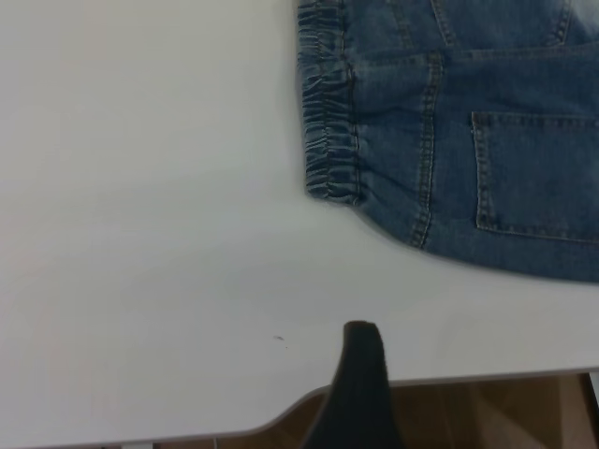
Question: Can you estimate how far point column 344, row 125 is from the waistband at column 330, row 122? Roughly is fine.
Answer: 10 mm

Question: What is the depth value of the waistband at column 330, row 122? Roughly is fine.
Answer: 405 mm

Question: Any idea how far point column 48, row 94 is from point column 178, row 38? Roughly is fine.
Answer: 106 mm

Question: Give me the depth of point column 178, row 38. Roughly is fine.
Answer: 453 mm

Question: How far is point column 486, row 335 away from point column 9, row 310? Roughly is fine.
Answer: 294 mm

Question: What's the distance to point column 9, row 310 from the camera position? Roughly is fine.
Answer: 354 mm

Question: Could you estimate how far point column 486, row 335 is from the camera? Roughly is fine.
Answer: 360 mm

